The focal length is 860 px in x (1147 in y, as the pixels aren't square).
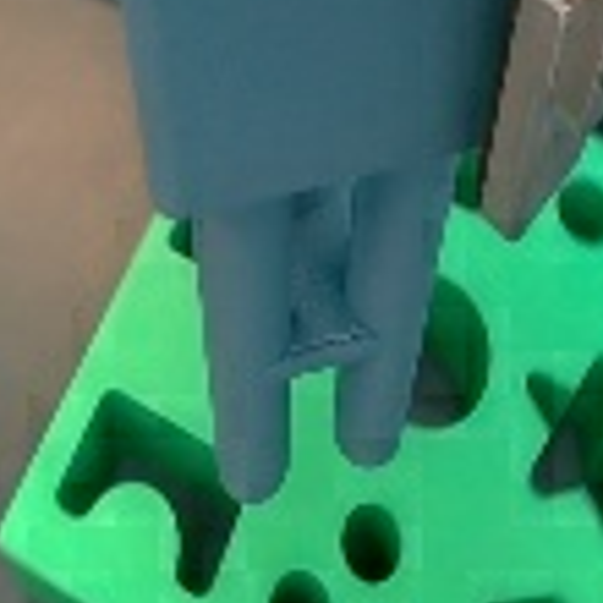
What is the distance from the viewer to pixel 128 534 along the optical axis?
310mm

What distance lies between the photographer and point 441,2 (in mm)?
122

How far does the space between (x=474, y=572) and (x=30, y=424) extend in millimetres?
192

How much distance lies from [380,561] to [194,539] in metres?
0.076

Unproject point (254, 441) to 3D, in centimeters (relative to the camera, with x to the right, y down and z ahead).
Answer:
(-1.1, 2.4, 20.2)

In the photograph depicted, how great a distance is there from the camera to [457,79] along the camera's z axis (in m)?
0.133

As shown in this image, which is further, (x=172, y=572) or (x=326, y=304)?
(x=172, y=572)

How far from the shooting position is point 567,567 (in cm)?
31.4

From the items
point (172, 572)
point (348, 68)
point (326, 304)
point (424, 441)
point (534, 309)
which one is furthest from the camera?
point (534, 309)

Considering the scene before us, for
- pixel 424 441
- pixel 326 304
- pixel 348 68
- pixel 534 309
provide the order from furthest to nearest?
pixel 534 309, pixel 424 441, pixel 326 304, pixel 348 68

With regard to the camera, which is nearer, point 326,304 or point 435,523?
point 326,304

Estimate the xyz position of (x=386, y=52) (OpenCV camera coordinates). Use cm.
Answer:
(1.3, -2.8, 12.6)

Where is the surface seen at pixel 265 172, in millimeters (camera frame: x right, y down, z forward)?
(-6, -16, 139)

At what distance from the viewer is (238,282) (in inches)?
6.44

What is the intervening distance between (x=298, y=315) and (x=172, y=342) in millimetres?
155

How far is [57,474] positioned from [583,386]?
0.212m

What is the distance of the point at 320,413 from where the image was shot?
1.083 ft

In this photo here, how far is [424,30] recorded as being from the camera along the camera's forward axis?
125 millimetres

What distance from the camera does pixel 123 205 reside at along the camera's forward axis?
41.8 cm

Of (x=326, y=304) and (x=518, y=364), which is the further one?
(x=518, y=364)

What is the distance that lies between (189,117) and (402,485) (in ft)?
0.703

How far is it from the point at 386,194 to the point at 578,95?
0.052 meters

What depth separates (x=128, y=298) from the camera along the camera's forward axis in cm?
34.3
